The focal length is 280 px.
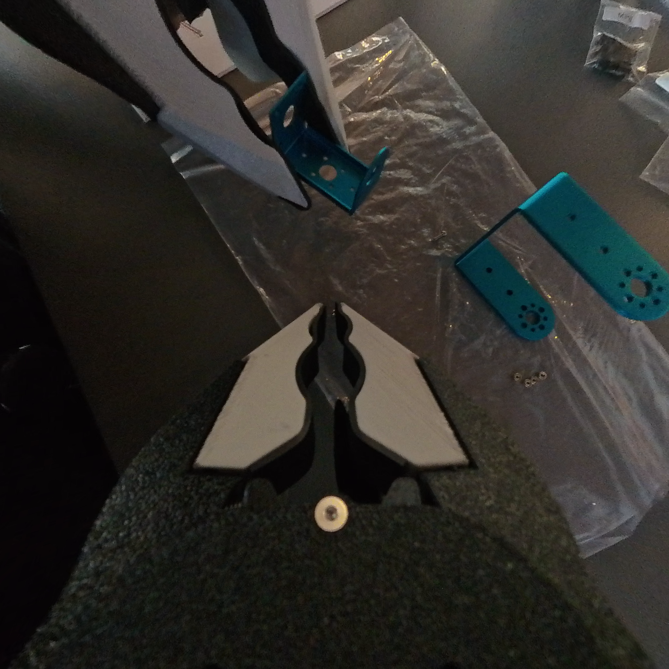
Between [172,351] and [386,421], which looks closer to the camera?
[386,421]

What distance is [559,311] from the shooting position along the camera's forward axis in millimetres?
162

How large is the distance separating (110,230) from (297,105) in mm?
123

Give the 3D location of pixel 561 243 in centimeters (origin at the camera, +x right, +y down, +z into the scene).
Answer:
(8.6, -3.4, 10.6)

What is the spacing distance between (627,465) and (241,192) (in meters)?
0.261

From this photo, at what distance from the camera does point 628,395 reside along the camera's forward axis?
15.6 centimetres

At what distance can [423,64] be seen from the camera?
179 millimetres

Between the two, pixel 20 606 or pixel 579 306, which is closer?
pixel 20 606

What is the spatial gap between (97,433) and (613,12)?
404 mm

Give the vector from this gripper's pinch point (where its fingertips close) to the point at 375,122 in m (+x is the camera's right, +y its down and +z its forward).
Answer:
(0.026, -0.115, 0.020)

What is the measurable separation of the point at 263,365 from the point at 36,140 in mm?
204

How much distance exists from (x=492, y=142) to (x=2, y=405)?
291 mm

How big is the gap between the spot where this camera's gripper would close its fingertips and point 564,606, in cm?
12.9

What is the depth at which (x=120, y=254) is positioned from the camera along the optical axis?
155 mm

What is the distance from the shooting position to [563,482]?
0.149 m

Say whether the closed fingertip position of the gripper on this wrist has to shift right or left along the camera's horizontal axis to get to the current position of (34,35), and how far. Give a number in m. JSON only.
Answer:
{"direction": "left", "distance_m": 0.082}

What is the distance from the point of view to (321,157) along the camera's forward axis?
0.430 feet

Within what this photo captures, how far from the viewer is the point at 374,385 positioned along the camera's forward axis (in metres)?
0.085

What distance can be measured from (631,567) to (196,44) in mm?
384

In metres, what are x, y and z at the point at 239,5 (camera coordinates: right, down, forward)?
(-0.035, -0.120, 0.102)

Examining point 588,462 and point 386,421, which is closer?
point 386,421

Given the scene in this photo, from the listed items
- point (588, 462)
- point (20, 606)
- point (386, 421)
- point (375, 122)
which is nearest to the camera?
point (386, 421)

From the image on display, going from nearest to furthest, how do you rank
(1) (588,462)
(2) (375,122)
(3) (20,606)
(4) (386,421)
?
(4) (386,421) → (3) (20,606) → (1) (588,462) → (2) (375,122)

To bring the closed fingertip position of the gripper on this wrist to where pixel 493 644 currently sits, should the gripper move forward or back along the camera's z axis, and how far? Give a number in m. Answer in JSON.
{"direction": "back", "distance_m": 0.114}

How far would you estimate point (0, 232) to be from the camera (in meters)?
0.155

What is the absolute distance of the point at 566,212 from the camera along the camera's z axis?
108 millimetres

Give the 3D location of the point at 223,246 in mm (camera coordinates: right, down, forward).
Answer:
(-63, -50, 159)
